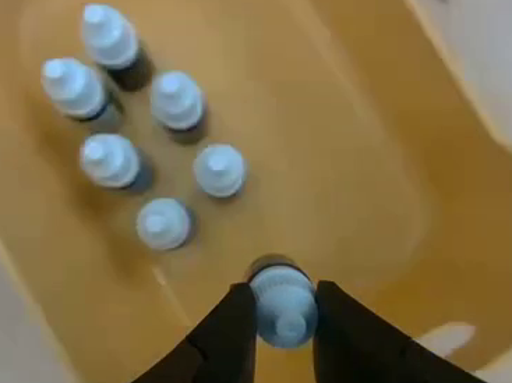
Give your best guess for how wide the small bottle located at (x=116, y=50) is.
about 1.9 centimeters
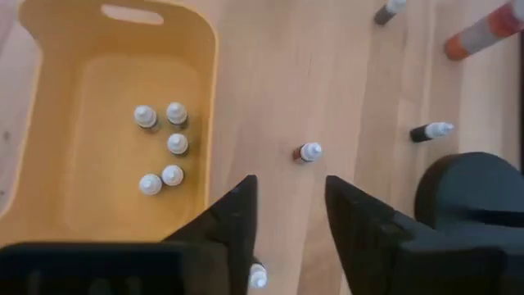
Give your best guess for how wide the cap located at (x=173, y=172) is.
about 1.9 centimeters
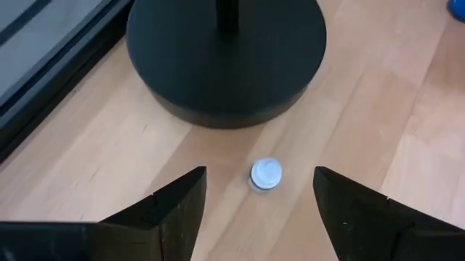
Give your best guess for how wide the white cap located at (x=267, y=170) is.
about 1.8 centimeters
